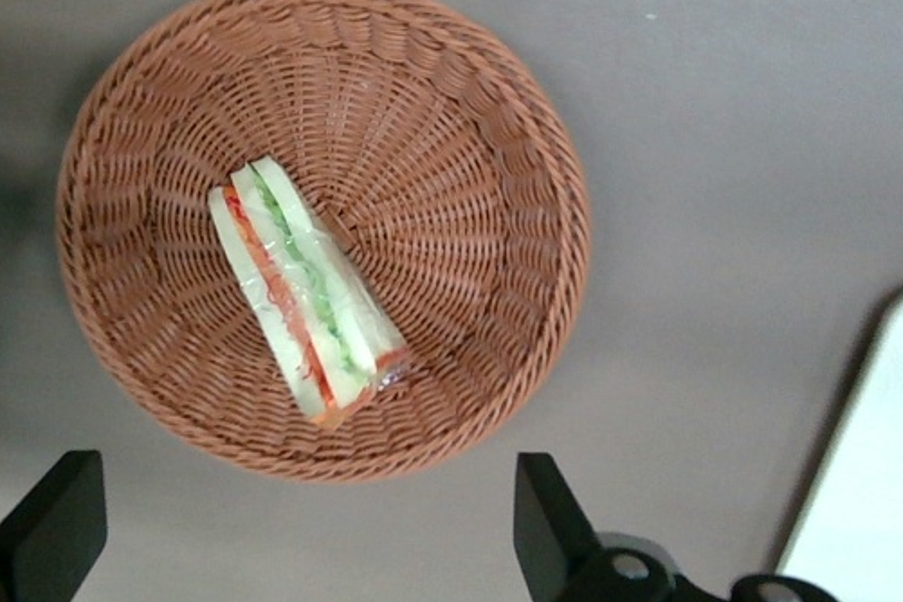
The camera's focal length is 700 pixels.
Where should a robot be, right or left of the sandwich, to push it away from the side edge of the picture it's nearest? left
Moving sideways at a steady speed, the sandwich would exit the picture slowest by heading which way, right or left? right
